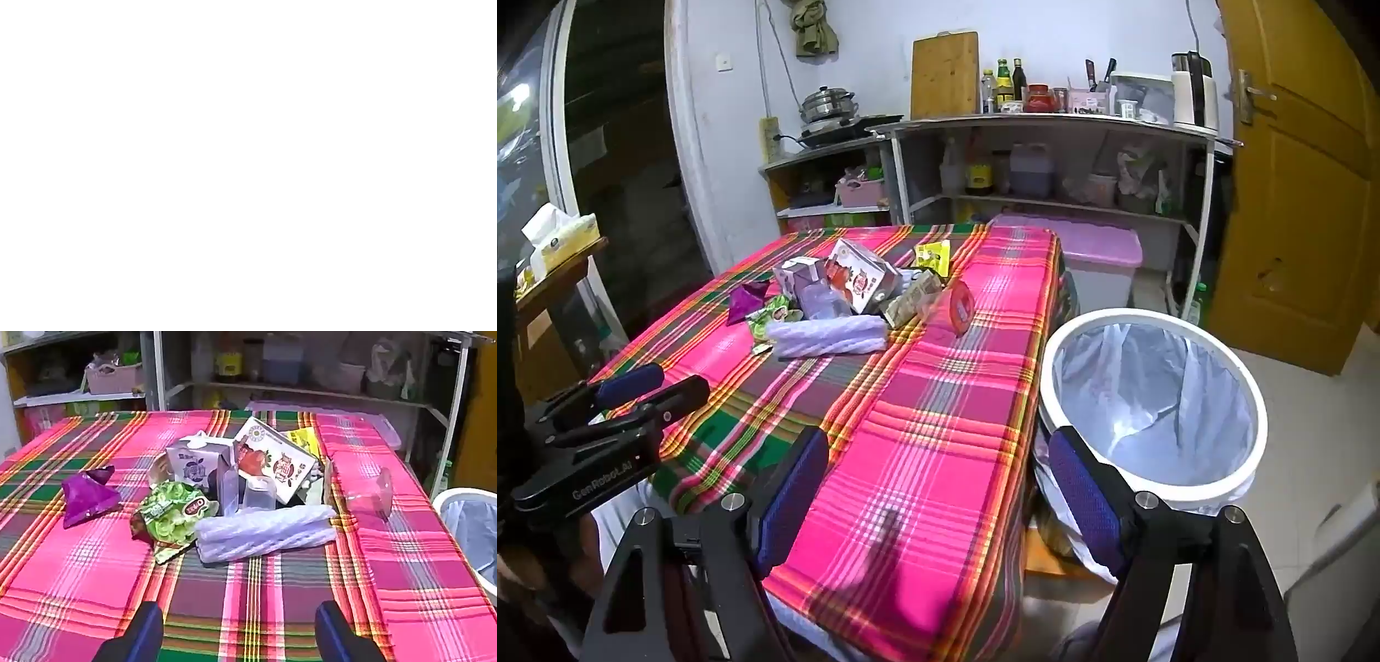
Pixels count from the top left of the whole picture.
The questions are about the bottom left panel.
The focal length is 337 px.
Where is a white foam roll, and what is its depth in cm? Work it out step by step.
Position in the image: (264, 533)
Edge pixels: (262, 510), (270, 553)
Apparent size = √((270 - 262)² + (553 - 510)²) = 44 px
Real size ≈ 3.4 cm
Depth = focal length × real size / apparent size = 337 × 3.4 / 44 = 26.0 cm
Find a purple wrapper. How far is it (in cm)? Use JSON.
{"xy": [88, 496], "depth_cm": 30.3}
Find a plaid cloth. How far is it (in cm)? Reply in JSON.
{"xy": [245, 629], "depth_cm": 20.6}
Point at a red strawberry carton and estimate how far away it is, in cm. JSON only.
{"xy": [276, 462], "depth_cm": 29.9}
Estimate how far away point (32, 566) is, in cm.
24.8
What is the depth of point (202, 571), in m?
0.251
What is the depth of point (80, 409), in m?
1.210
